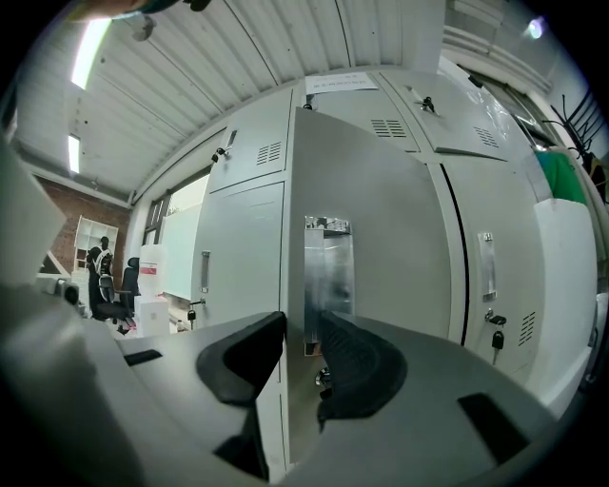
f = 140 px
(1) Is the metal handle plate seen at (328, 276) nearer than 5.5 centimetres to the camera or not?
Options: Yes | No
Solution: No
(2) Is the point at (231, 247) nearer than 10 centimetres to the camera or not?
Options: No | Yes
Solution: No
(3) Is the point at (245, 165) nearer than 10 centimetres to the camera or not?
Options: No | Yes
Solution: No
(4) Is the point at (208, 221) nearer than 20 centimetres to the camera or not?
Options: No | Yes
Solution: No
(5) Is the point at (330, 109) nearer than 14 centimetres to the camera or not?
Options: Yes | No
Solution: No
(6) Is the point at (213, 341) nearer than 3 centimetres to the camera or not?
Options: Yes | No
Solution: No
